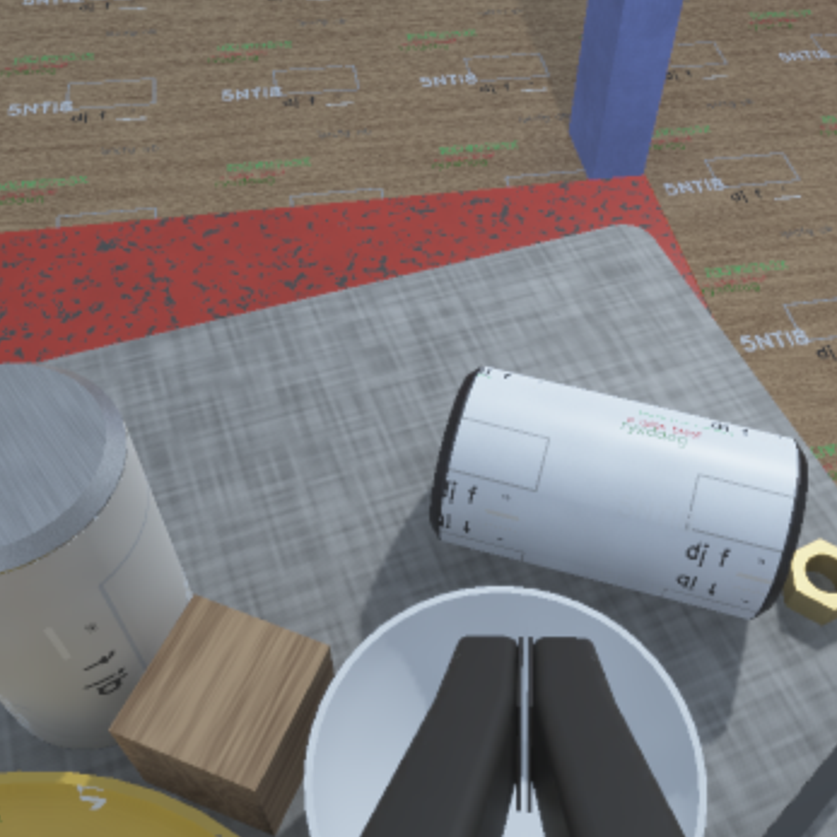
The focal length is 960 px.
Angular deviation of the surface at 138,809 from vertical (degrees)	37
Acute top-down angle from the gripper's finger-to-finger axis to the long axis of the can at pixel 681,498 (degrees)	13
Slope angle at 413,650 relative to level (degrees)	62
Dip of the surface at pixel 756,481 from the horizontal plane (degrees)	10
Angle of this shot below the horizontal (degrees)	52
